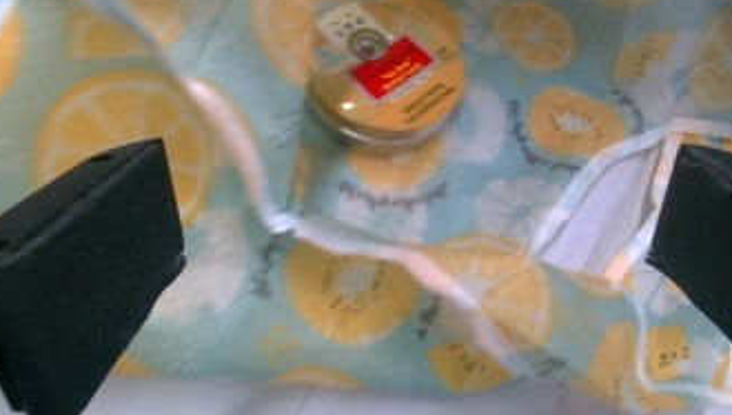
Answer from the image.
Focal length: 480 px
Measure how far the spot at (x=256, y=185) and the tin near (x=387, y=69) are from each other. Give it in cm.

about 8.6 cm

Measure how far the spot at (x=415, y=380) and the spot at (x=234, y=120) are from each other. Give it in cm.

about 10.6 cm

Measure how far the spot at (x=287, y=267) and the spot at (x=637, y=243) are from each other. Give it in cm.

about 15.9 cm

